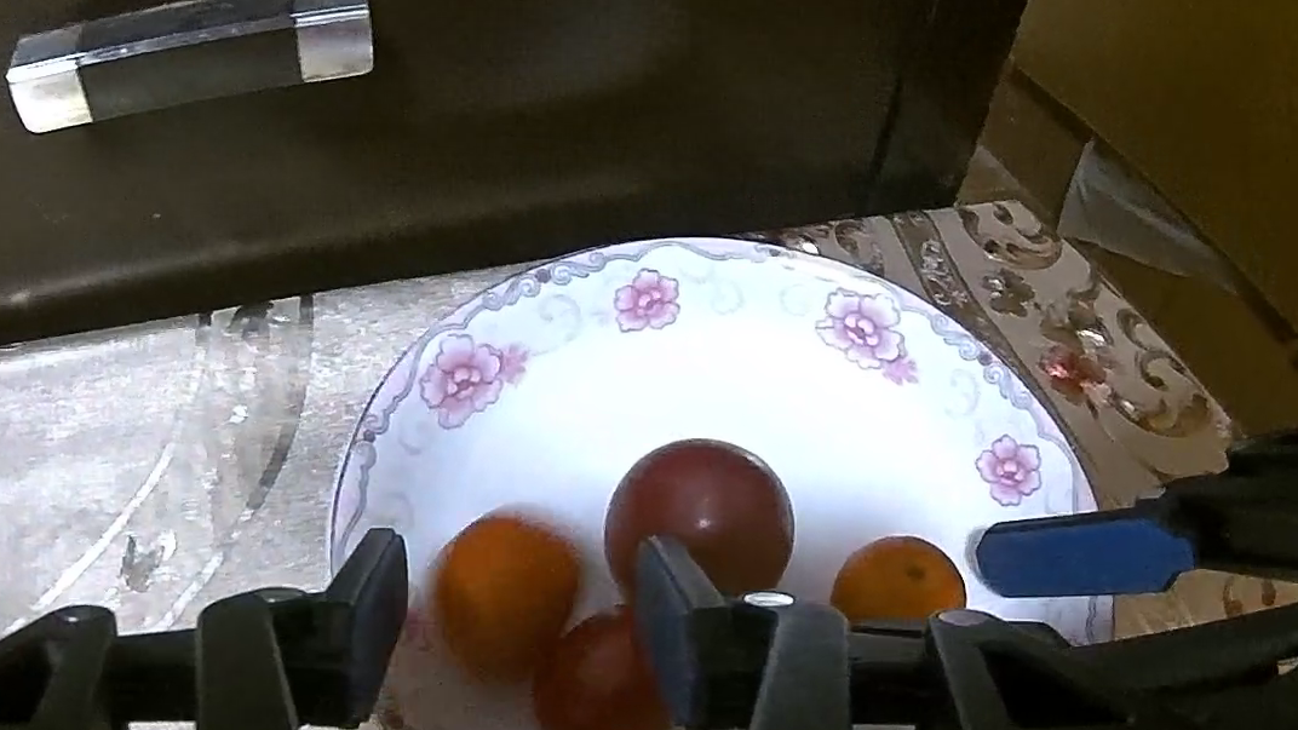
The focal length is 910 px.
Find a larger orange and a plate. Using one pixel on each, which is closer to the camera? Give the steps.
Larger orange: at (506, 597), depth ≈ 17.8 cm
Plate: at (879, 340), depth ≈ 23.8 cm
Depths: 17.8 < 23.8
Answer: larger orange
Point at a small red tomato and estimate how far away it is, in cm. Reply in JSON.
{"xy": [597, 682], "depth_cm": 16.7}
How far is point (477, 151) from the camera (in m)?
0.26
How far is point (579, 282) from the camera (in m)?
0.24
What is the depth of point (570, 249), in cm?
29.5
